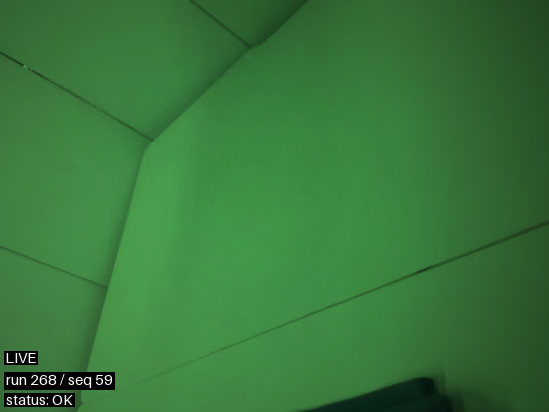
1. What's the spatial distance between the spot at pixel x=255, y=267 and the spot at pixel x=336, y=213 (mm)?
140 millimeters.
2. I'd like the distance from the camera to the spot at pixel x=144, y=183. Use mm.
1109 millimeters.
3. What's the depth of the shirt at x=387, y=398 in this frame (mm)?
396 millimeters.
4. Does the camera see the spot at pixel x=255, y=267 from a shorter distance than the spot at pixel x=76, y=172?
Yes.
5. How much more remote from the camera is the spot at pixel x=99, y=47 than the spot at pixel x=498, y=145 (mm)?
553 millimeters.
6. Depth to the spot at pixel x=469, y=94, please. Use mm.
497 millimeters.
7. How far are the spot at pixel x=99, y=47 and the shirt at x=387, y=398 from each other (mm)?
862 millimeters.
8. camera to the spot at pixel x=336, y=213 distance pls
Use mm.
571 millimeters.
